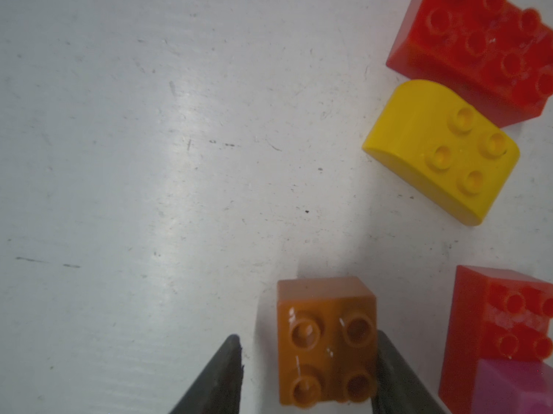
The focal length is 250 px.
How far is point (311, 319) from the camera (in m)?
0.075
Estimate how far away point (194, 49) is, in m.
0.108
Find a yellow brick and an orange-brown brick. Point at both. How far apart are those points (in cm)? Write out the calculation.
Yellow brick: at (431, 139), depth ≈ 10.0 cm
Orange-brown brick: at (328, 307), depth ≈ 7.7 cm
Gap across the image ≈ 7.1 cm
Depth gap = 10.0 - 7.7 = 2.3 cm
Straight-line distance = sqrt(gap across the image^2 + depth gap^2) = sqrt(7.1^2 + 2.3^2) = 7.5 cm
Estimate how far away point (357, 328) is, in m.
0.078
